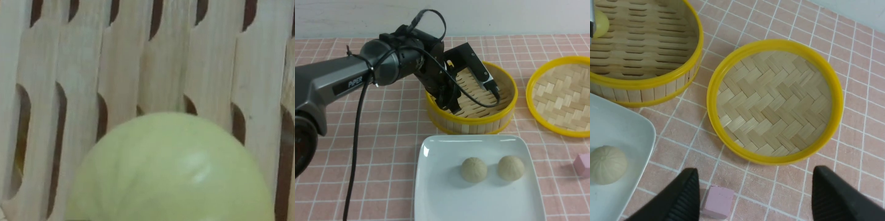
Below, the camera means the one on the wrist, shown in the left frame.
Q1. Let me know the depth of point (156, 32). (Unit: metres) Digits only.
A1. 0.180

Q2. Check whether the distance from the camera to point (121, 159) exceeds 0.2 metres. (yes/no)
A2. no

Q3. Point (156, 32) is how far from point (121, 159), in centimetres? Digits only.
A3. 5.4

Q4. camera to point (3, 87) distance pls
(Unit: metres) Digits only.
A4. 0.196

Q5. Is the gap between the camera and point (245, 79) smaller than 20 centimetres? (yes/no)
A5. yes

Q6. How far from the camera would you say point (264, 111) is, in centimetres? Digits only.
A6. 16.2

